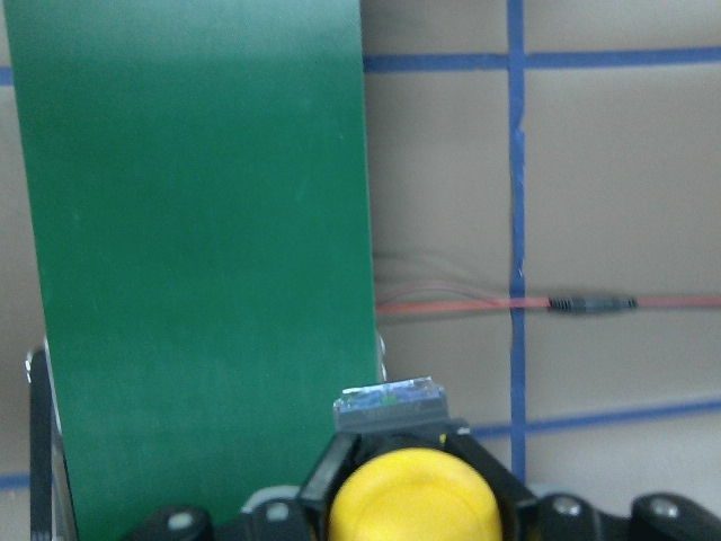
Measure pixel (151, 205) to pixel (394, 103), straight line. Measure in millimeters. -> 152 mm
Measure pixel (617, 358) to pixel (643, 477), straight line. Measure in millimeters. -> 89 mm
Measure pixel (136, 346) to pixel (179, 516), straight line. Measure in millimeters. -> 150 mm
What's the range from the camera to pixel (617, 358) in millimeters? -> 344 mm
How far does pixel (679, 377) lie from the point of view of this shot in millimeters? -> 350 mm
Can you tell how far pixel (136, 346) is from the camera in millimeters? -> 241 mm
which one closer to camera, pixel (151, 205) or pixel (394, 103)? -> pixel (151, 205)
